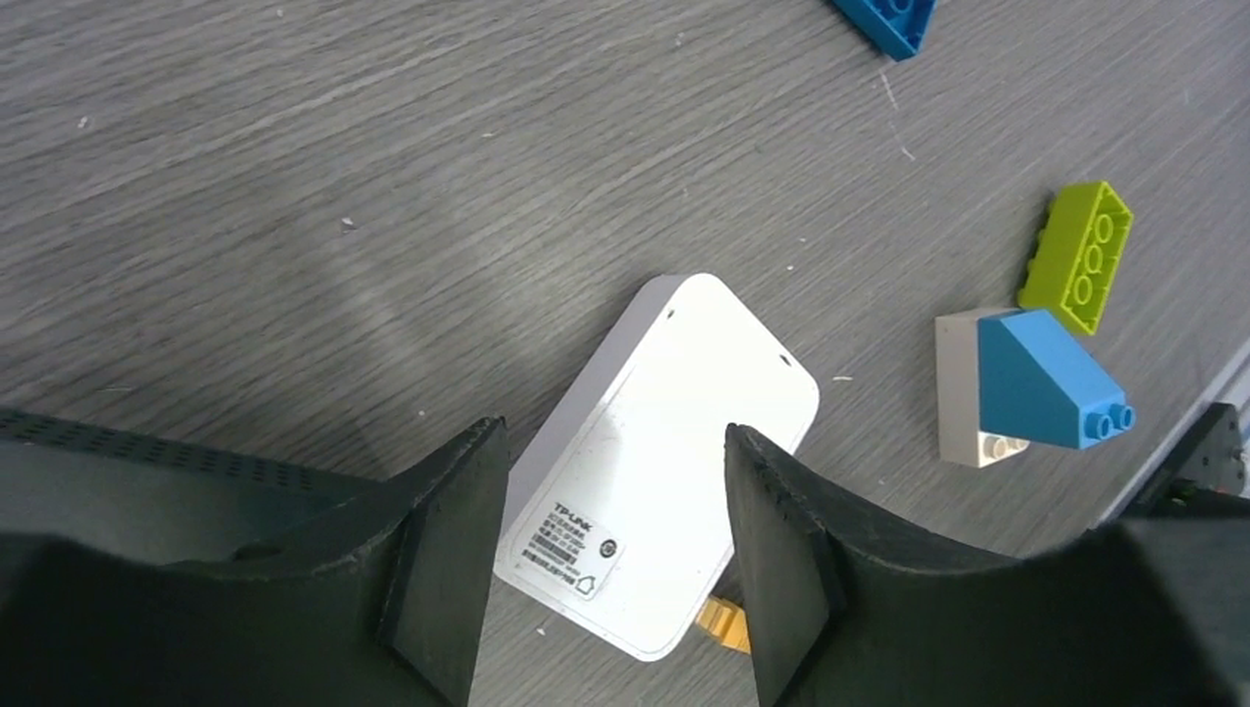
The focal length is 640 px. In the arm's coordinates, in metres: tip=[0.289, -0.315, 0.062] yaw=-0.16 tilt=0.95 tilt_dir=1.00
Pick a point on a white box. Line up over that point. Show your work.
White box: at (618, 541)
Going straight down, the gripper lands at: (566, 420)
Offset right in the picture: about 0.015 m
Offset up in the picture: about -0.034 m
Picture right, in the arm's axes = (cos(yaw), sin(yaw)) = (cos(-0.16), sin(-0.16)) = (0.987, -0.159)
Picture up, in the arm's axes = (-sin(yaw), cos(yaw)) = (0.159, 0.987)
Move = offset right * picture right + offset up * picture up = 0.015 * (0.987, -0.159) + (-0.034) * (0.159, 0.987) = (0.009, -0.036) m
Target = tip + move = (0.289, -0.315) + (0.009, -0.036) = (0.298, -0.351) m
Length of the move = sqrt(0.009^2 + (-0.036)^2) = 0.037 m
Lined up before moving (within 0.02 m)? 0.037 >= 0.02, so no
